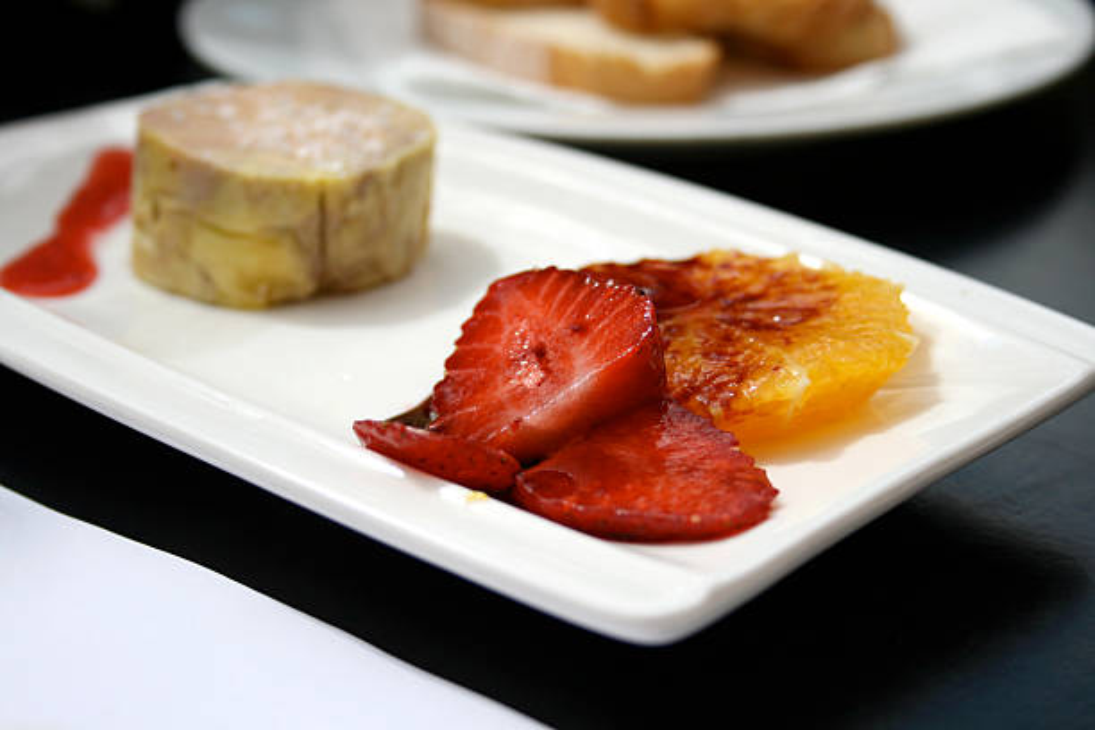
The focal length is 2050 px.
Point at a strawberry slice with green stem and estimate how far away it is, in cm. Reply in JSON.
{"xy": [548, 362], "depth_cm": 33.3}
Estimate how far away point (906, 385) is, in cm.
35.3
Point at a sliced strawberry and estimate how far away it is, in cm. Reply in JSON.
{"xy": [650, 480], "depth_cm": 31.6}
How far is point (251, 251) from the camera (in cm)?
41.1
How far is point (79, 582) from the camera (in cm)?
29.7
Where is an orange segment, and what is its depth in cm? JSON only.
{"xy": [772, 337], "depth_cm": 35.0}
